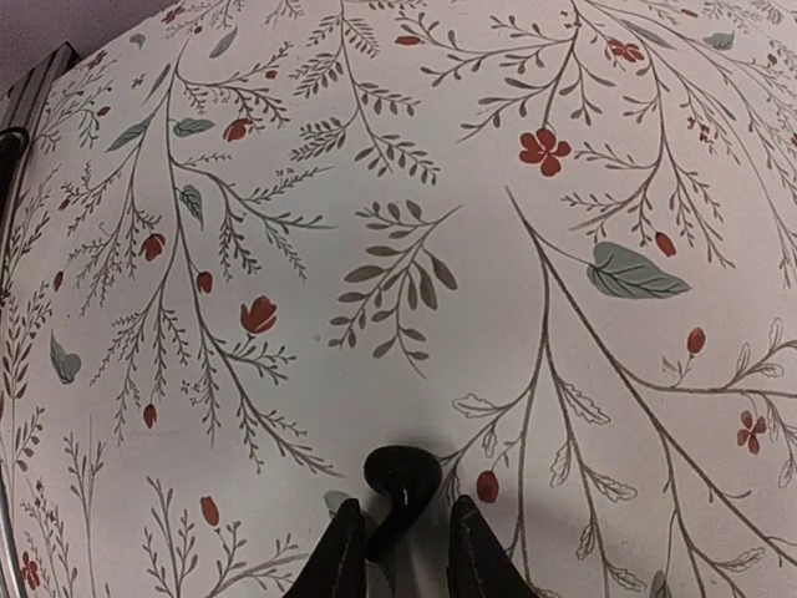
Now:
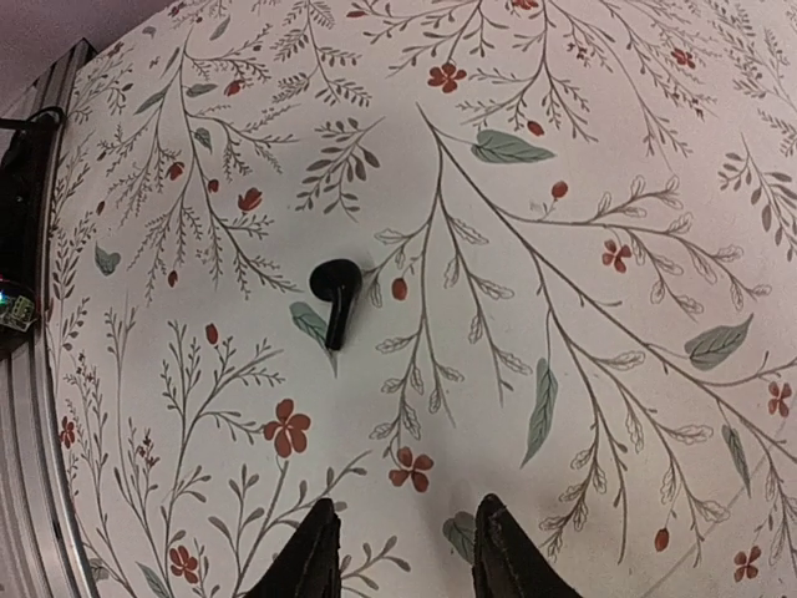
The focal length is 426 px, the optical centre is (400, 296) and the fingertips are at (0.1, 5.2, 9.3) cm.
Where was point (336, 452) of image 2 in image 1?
out of view
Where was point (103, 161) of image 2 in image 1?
[66, 212]
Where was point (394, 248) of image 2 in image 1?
[481, 425]
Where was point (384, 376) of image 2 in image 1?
out of view
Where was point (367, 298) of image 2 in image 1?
[442, 497]
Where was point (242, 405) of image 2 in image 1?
out of view
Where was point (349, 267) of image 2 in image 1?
[426, 462]
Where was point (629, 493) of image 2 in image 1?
out of view
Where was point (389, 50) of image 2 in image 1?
[459, 99]
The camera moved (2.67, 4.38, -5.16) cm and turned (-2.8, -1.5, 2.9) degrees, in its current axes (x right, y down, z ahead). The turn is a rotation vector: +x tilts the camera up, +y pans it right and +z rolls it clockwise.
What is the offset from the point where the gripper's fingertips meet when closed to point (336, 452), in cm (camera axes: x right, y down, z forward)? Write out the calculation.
Match in image 1: out of view, so can't triangulate
Depth ≈ 13.7 cm
Right of the camera ≈ -2.2 cm
Down from the camera ≈ 5.3 cm
Offset = (right, down, depth) - fingertips = (-2.2, 5.3, 13.7) - (0.1, 5.2, 9.3) = (-2.3, 0.1, 4.4) cm
Is that point where the fingertips would close? no
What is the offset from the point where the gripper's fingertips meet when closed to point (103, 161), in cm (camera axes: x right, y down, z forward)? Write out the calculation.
Match in image 1: (66, 212)
Lens distortion: too large to triangulate
Depth ≈ 21.0 cm
Right of the camera ≈ -18.3 cm
Down from the camera ≈ -8.3 cm
Offset = (right, down, depth) - fingertips = (-18.3, -8.3, 21.0) - (0.1, 5.2, 9.3) = (-18.4, -13.5, 11.7) cm
Is that point where the fingertips would close? no
